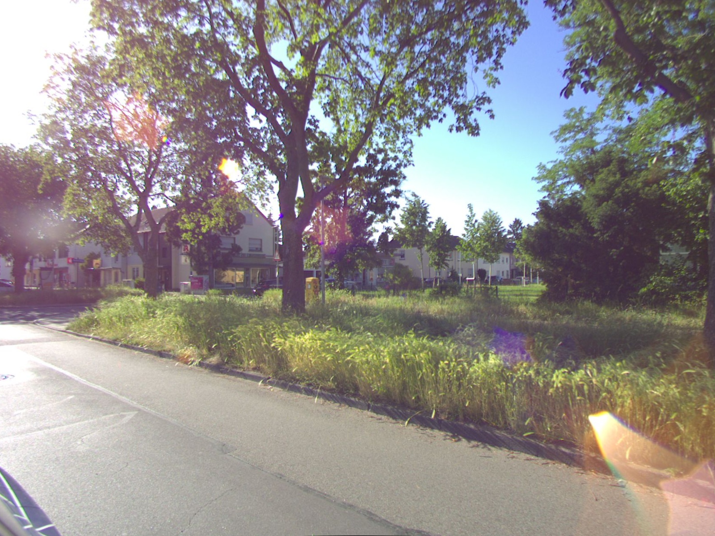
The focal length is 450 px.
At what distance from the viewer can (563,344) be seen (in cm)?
588

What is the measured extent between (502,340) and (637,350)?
1.73m

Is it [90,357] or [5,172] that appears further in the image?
[5,172]

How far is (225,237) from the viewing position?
140ft

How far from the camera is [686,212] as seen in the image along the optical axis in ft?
42.5

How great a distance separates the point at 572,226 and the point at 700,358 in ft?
38.1

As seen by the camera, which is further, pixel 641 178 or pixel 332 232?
pixel 332 232

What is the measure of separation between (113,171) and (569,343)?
50.5 feet

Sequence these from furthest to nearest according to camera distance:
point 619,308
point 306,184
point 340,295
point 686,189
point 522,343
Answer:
point 340,295
point 619,308
point 686,189
point 306,184
point 522,343

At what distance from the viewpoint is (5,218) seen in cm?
2762

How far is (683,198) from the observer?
40.5 feet

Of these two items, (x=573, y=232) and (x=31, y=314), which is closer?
(x=573, y=232)

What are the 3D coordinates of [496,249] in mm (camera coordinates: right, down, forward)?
(12289, -1586, 39307)

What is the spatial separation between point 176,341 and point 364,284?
49381 mm

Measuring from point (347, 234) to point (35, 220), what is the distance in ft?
87.2

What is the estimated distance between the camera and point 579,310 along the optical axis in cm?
1407

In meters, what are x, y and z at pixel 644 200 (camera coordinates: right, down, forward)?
(8.75, -1.99, 13.48)

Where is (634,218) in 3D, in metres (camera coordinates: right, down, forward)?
(8.68, -1.52, 13.85)

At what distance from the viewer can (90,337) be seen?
40.0ft

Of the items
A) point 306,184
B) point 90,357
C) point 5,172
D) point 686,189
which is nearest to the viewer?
point 90,357

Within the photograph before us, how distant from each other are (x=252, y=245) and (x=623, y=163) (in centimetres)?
3906

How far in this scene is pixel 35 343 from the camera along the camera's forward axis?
11.5 m

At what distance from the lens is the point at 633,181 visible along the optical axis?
48.3ft
